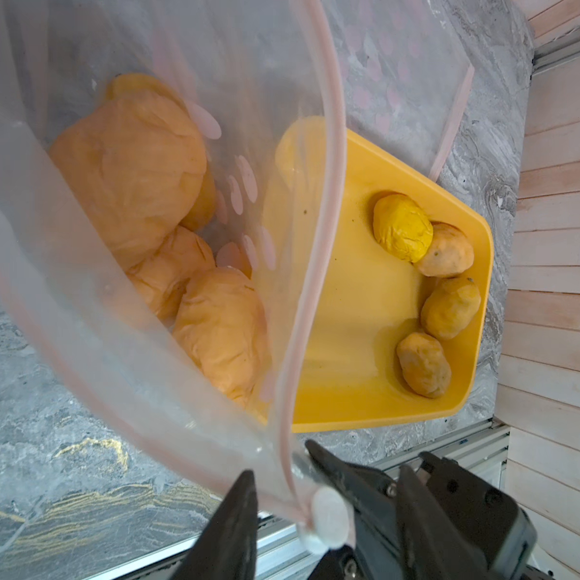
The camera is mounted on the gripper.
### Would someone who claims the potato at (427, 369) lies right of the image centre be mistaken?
no

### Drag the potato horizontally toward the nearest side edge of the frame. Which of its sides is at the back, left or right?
left

